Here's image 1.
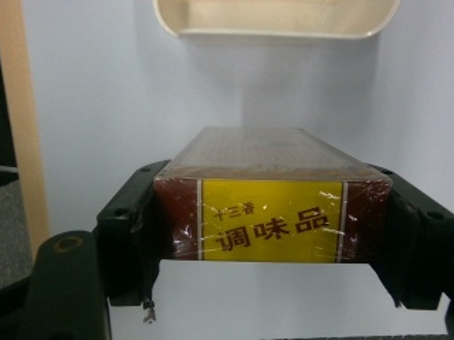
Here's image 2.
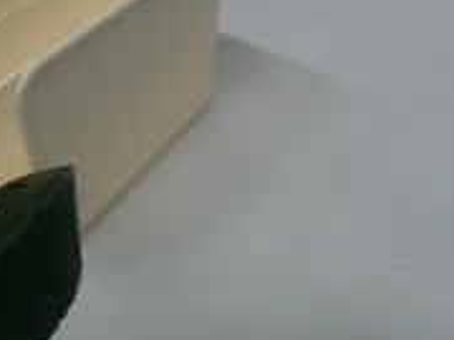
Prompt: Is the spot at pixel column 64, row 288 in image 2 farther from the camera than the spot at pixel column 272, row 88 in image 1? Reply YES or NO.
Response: NO

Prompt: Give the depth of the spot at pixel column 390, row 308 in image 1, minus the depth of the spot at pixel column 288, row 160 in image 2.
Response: 6.9 cm

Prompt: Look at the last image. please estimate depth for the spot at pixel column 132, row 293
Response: 21.2 cm

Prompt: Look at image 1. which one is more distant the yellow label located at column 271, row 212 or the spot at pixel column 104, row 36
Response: the spot at pixel column 104, row 36

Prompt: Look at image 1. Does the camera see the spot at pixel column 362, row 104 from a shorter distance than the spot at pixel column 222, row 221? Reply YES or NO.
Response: NO

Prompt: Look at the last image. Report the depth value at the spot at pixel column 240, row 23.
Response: 32.9 cm

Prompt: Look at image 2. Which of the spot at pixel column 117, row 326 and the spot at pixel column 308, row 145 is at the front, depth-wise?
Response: the spot at pixel column 117, row 326

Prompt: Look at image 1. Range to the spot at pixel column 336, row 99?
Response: 27.0 cm

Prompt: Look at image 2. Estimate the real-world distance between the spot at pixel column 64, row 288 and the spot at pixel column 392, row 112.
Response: 22.4 cm

